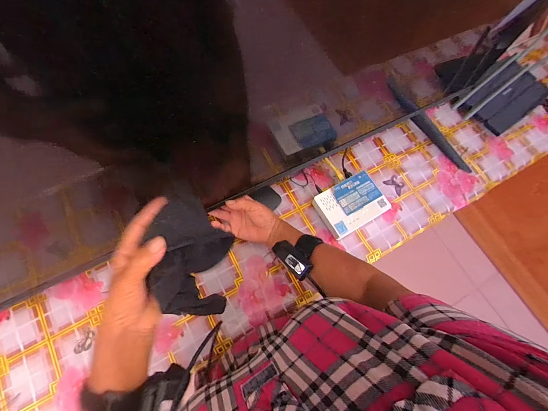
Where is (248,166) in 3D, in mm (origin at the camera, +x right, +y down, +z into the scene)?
(-58, -87, 621)

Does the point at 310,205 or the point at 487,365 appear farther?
the point at 310,205

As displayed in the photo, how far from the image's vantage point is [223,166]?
2.032 feet

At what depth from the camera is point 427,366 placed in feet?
0.661

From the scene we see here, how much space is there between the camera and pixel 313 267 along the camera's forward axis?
0.473 m

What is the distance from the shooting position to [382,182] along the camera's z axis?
685 millimetres

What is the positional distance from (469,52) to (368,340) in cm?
74.9

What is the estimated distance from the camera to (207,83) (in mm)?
591

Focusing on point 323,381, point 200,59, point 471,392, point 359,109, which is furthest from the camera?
point 359,109

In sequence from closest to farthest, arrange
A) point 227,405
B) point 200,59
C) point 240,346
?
1. point 227,405
2. point 240,346
3. point 200,59

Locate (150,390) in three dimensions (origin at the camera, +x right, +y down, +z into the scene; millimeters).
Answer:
(-137, 205, 309)

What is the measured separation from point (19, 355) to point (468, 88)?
3.487ft

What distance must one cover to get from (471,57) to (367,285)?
2.028 ft

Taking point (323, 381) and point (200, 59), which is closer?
point (323, 381)

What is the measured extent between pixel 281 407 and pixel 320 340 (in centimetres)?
7.2

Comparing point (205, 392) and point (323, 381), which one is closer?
point (323, 381)

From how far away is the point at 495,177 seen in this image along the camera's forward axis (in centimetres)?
72.1

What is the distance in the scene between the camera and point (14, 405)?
0.471m

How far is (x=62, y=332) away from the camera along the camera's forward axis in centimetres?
51.7

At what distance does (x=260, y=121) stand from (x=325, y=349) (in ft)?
2.001

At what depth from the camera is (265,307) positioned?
555 mm

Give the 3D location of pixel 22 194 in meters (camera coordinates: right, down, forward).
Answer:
(-0.534, -0.024, 0.595)

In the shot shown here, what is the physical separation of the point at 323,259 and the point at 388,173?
34.7 cm
